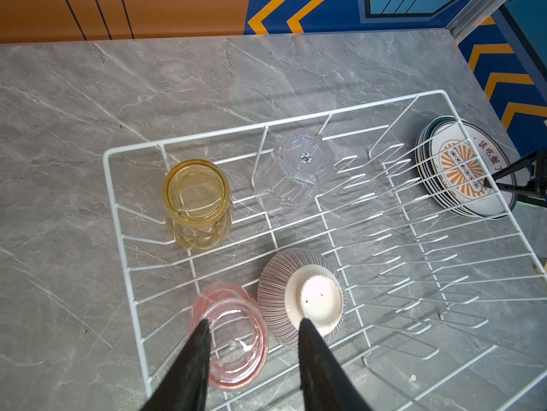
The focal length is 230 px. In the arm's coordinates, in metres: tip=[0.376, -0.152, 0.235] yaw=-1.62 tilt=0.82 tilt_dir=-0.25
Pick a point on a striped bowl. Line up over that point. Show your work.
Striped bowl: at (302, 298)
Spot straight below the gripper: (226, 310)
Error right in the image: about 0.082 m
Error up in the image: about 0.006 m
Image right, in the arm's axes = (cos(yaw), sin(yaw)) = (cos(-1.62), sin(-1.62)) = (-0.049, -0.999)
Image up, in the arm's axes = (-sin(yaw), cos(yaw)) = (0.999, -0.049)
Move = error right * image right + error up * image up = 0.082 * (-0.049, -0.999) + 0.006 * (0.999, -0.049) = (0.002, -0.082) m
Goal = tip + move = (0.376, -0.152) + (0.002, -0.082) = (0.378, -0.234) m
Distance to move = sqrt(0.002^2 + (-0.082)^2) = 0.082 m
Lined up already (within 0.02 m)? 0.082 >= 0.02, so no
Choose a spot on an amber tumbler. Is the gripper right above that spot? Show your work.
Amber tumbler: at (196, 202)
Spot straight below the gripper: (226, 310)
Error right in the image: about -0.031 m
Error up in the image: about 0.086 m
Image right, in the arm's axes = (cos(yaw), sin(yaw)) = (cos(-1.62), sin(-1.62)) = (-0.049, -0.999)
Image up, in the arm's axes = (-sin(yaw), cos(yaw)) = (0.999, -0.049)
Move = error right * image right + error up * image up = -0.031 * (-0.049, -0.999) + 0.086 * (0.999, -0.049) = (0.087, 0.027) m
Goal = tip + move = (0.376, -0.152) + (0.087, 0.027) = (0.463, -0.125) m
Distance to move = sqrt(0.087^2 + 0.027^2) = 0.091 m
Lined up (within 0.02 m)? 0.091 >= 0.02, so no
